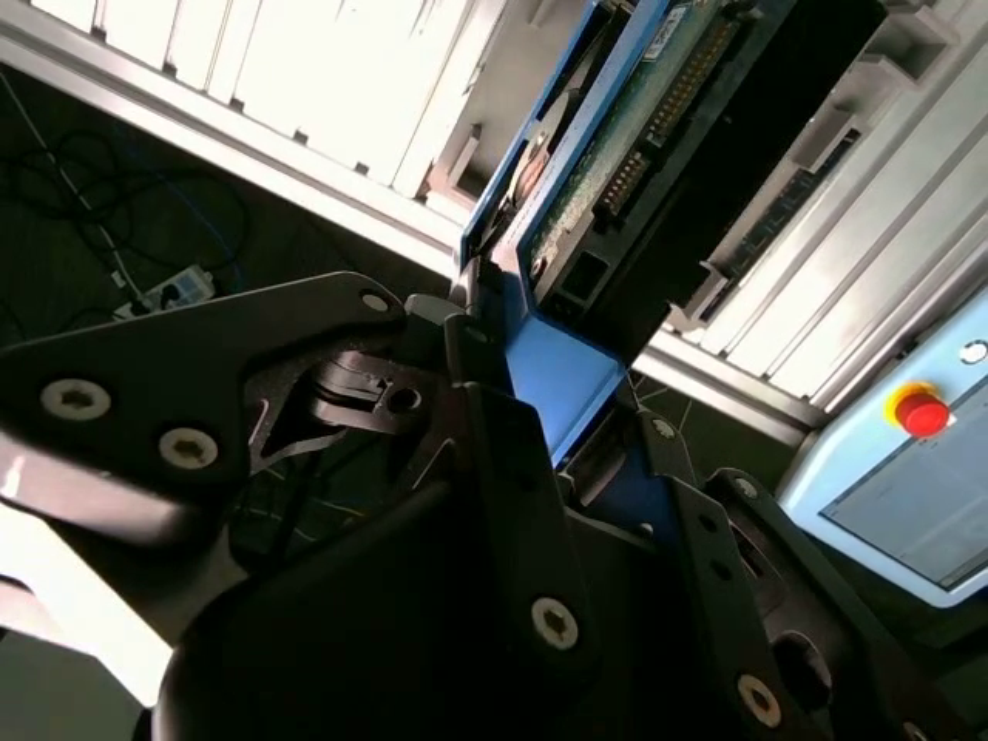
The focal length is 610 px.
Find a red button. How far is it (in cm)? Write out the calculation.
Position in the image: (920, 412)
Endpoints: (904, 396), (939, 431)
Size in pixels = √((939 - 904)² + (431 - 396)²) = 49 px
True size ≈ 3.1 cm
Distance from the camera = focal length × true size / size in pixels = 610 × 3.1 / 49 = 38.6 cm
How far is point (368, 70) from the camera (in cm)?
34.7
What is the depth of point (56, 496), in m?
0.062
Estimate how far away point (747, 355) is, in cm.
43.7
